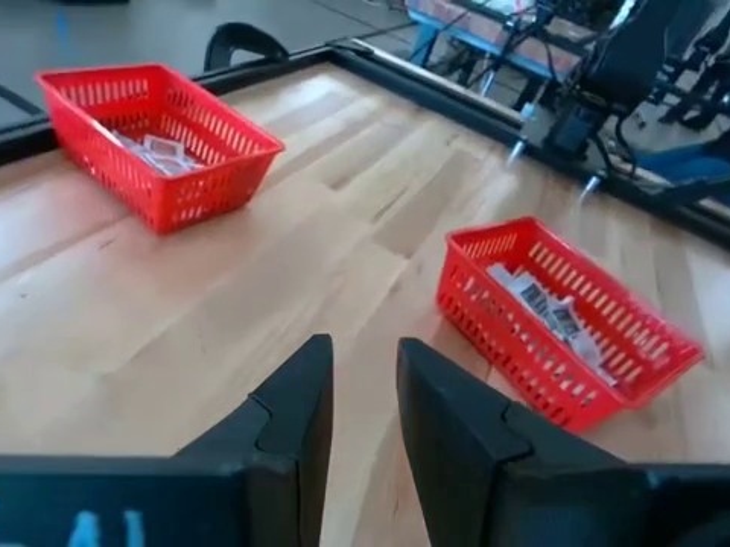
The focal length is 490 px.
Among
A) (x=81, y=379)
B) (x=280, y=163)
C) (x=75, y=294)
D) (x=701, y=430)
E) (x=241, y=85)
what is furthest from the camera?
(x=241, y=85)

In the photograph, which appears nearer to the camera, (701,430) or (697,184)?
(701,430)

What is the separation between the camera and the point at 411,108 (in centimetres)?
71.7

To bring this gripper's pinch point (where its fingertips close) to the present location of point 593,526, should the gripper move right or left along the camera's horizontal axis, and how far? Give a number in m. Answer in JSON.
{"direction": "right", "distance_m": 0.018}

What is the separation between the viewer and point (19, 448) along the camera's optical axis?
0.20 meters

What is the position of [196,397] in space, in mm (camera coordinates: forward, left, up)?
(249, 87, -64)

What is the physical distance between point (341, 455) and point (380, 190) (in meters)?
0.30

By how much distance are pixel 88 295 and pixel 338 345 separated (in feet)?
0.50

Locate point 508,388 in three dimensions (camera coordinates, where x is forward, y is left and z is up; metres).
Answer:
(0.330, -0.094, -0.076)

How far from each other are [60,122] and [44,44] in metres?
2.76

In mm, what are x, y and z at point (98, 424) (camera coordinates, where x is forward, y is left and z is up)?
(222, 126, -71)

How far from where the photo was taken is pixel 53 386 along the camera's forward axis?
0.23 m

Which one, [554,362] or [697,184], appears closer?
[554,362]

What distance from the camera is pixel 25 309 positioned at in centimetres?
25.7

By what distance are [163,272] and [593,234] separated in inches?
18.44

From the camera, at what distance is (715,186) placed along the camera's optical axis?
641 millimetres

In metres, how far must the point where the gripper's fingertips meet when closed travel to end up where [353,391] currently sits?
0.18

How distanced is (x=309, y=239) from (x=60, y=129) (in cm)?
20.3

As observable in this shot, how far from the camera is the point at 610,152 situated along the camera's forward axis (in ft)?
2.40

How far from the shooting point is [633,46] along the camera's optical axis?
1.945 feet

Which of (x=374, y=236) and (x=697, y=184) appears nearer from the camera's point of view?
(x=374, y=236)

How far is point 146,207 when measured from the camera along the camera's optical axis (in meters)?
0.32

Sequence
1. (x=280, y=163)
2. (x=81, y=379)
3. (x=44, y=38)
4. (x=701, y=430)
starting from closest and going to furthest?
(x=81, y=379)
(x=701, y=430)
(x=280, y=163)
(x=44, y=38)

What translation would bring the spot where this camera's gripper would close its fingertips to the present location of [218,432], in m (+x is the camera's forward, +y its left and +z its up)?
(-0.048, 0.021, 0.000)

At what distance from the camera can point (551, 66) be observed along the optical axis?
1.87 metres

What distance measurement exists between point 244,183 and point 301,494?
34.0cm

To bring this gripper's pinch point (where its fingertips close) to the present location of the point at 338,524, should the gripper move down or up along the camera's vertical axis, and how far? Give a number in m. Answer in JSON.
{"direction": "down", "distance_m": 0.095}
